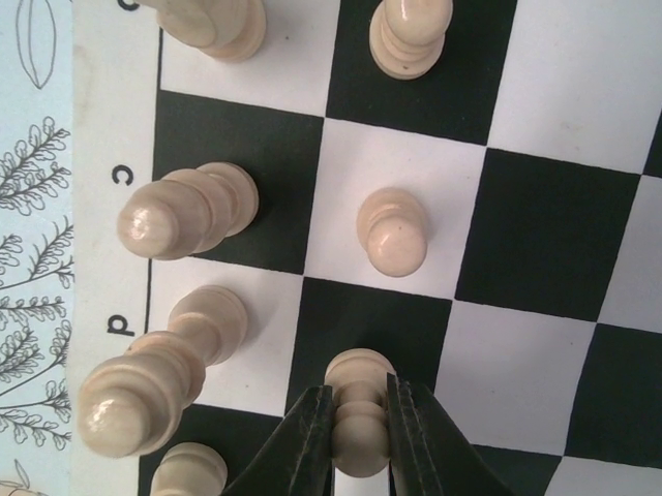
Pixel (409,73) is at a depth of 9.0 cm.
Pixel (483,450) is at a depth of 11.5 cm.
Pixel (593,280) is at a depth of 10.3 cm.
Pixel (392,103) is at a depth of 9.7 cm.
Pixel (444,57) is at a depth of 9.5 cm.
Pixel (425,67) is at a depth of 8.9 cm.
